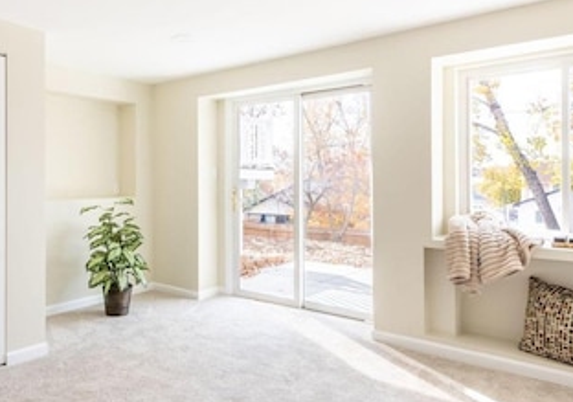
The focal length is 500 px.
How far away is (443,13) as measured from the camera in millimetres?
3632

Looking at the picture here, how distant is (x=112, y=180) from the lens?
5.47 m

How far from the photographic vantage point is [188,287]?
5.32 m

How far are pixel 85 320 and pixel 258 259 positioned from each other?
191 centimetres

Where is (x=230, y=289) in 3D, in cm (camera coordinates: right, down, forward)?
(-66, 96, 549)

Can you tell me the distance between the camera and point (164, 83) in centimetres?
545

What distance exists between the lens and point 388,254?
162 inches

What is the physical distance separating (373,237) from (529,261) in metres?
1.02

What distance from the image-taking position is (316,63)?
174 inches

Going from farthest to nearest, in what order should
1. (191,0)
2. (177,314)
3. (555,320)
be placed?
(177,314) → (555,320) → (191,0)

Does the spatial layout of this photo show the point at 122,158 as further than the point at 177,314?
Yes

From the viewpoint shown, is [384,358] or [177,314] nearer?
[384,358]

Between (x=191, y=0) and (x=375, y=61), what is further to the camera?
(x=375, y=61)

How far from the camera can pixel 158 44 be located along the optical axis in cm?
394

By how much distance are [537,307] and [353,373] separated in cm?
130

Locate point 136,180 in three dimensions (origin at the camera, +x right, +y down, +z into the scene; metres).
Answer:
(-1.69, -0.22, 5.38)

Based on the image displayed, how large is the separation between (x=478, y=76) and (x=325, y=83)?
126cm

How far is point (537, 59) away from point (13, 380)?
4.11 m

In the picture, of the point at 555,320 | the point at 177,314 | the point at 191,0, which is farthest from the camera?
the point at 177,314

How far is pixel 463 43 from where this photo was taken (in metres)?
3.76

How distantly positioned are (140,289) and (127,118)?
1.93 metres

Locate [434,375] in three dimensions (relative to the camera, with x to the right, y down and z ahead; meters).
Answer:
(0.90, 1.12, 3.49)

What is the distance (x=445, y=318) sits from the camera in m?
4.05
